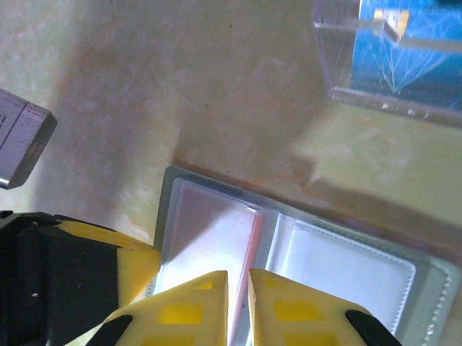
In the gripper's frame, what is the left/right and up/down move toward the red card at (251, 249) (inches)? right by 0.3in, down by 1.1in
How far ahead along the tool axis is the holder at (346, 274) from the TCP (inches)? about 1.0in
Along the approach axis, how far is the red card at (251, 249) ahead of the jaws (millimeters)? about 49mm
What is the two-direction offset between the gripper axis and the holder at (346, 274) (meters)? right by 0.049m, down by 0.022m
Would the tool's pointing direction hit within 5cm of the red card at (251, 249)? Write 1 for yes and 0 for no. 1
